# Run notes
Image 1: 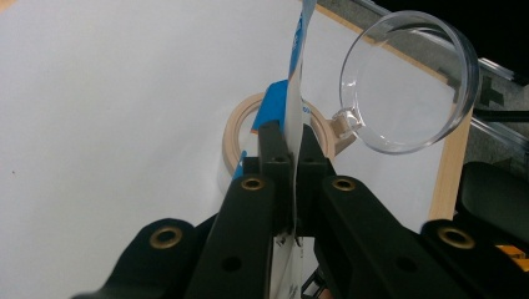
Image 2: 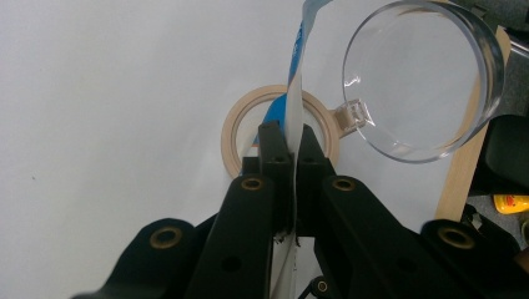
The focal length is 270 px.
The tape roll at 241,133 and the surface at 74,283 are 20.4 cm apart.
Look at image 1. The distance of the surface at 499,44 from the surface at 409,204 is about 120.7 cm.
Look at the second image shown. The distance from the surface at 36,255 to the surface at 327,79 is 32.1 cm.
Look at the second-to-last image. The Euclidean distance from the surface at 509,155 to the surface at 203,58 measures 153.8 cm.
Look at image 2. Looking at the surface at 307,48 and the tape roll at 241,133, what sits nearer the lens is the tape roll at 241,133.
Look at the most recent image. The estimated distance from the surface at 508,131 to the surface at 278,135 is 39.4 cm.
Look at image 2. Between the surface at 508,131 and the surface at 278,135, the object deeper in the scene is the surface at 508,131.
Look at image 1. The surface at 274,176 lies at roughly 8.6 cm from the camera.
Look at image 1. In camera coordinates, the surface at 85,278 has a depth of 21.5 cm.
